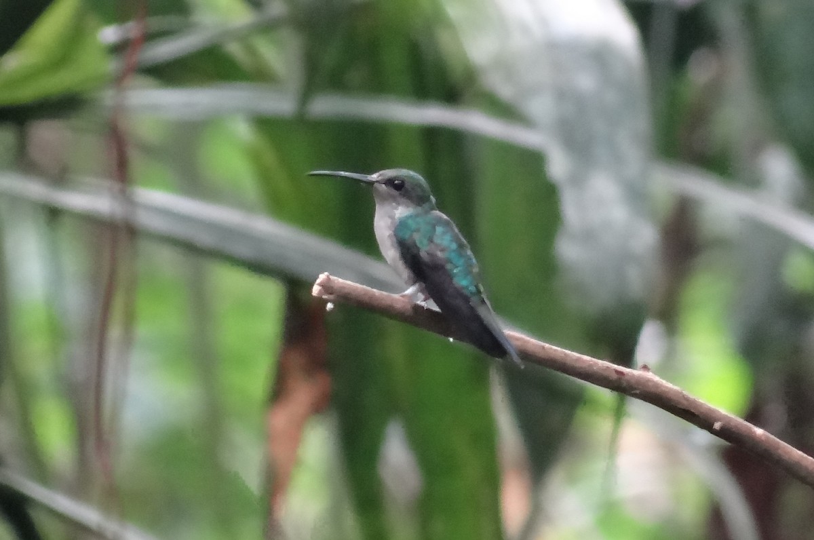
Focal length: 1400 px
How far does the bird perched on branch lie from the point of view of this shot?
41.7cm
